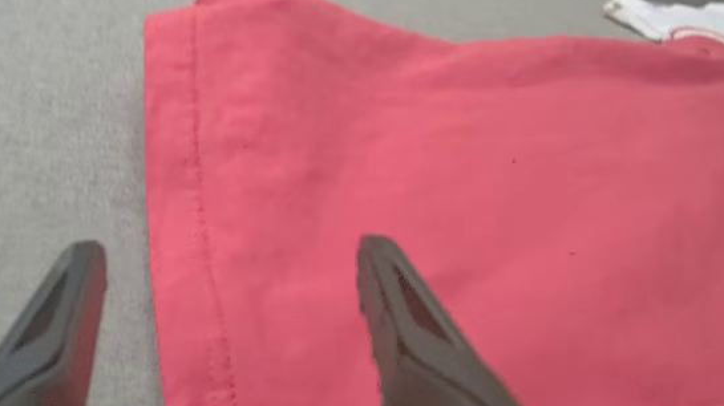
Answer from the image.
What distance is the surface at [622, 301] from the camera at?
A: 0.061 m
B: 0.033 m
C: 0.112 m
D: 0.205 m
D: 0.205 m
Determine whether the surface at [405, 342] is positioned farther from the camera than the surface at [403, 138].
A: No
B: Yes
A: No
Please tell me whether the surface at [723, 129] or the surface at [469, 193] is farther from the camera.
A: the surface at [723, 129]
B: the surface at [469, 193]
A: the surface at [723, 129]
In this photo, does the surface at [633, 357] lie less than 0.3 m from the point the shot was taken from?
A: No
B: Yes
B: Yes
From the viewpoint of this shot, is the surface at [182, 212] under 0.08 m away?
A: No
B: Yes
A: No
